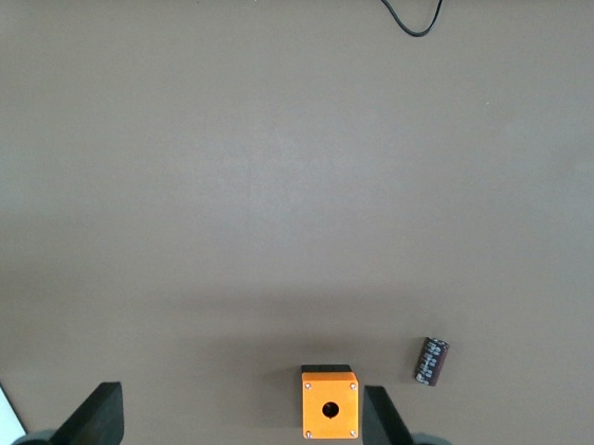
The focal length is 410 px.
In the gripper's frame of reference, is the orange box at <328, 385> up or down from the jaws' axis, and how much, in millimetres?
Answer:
down by 169
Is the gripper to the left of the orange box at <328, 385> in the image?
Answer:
yes
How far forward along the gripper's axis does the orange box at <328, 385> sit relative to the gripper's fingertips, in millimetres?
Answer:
365
